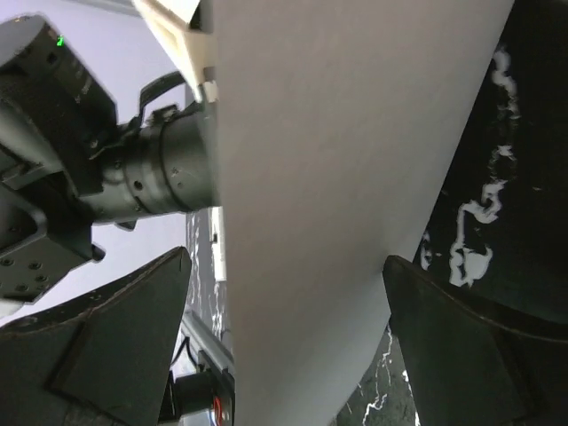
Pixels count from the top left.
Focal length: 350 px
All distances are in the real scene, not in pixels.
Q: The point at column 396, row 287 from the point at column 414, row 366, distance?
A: Roughly 3.1 centimeters in a straight line.
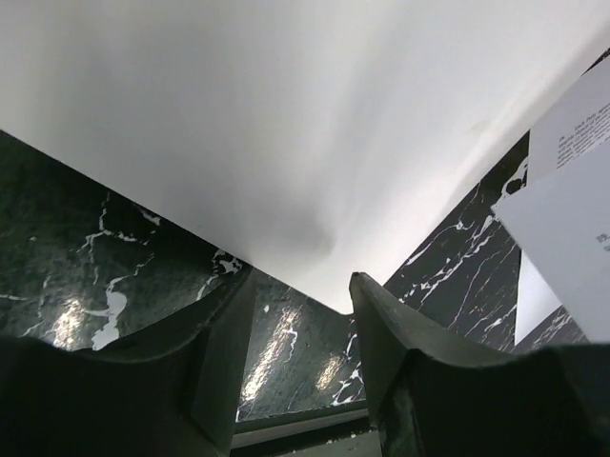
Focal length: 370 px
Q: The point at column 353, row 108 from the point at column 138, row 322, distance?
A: Roughly 11.1 centimeters in a straight line.
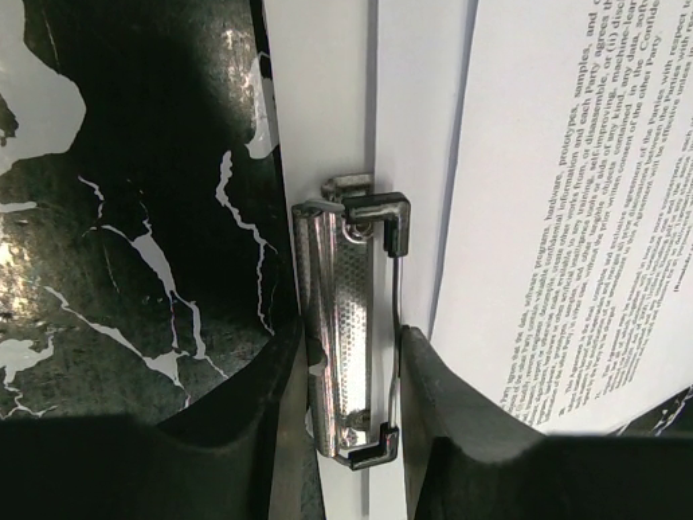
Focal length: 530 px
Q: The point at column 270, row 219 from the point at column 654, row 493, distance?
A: Roughly 11.1 centimeters in a straight line.
